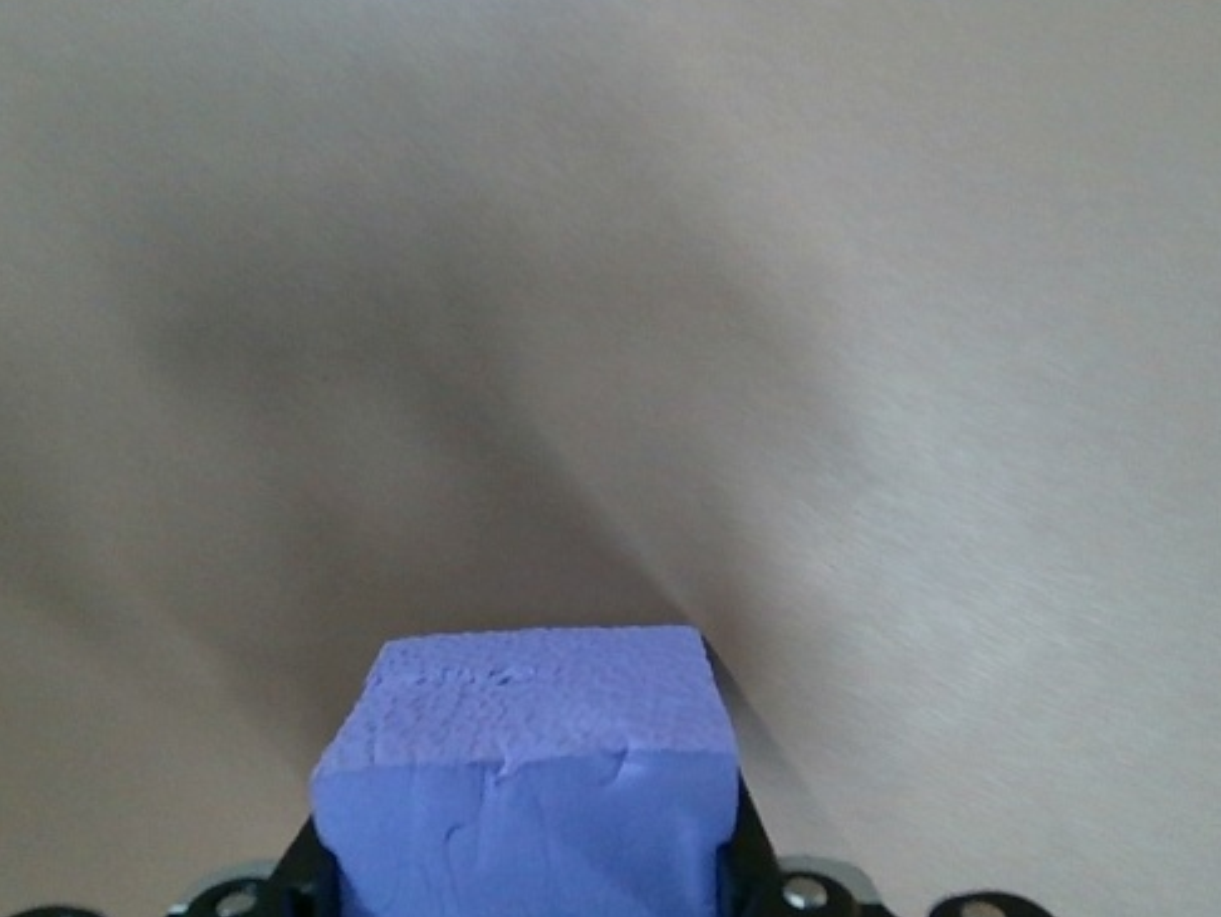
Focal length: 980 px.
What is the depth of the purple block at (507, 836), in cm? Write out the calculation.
Actual size ~ 5.2 cm
Edges: (322, 836), (727, 836)
Size in pixels = 727 - 322 = 405 px
Distance = focal length * actual size / size in pixels = 980 * 5.2 / 405 = 12.6 cm
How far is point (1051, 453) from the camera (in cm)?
17.8
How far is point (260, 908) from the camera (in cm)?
11.3
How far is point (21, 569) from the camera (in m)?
0.20
